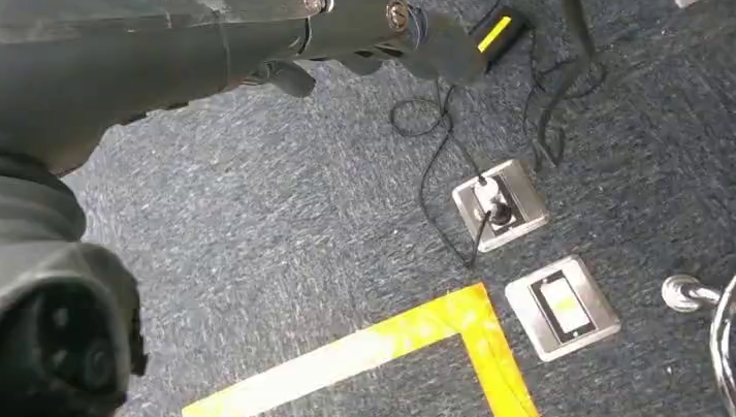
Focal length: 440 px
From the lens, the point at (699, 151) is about 58.5 centimetres away.
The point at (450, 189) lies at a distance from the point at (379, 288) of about 19.5 centimetres.
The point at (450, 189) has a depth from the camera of 70.3 centimetres.
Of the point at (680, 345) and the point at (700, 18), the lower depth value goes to the point at (680, 345).
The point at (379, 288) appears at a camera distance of 70.7 centimetres.
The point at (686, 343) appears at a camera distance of 53.8 centimetres.
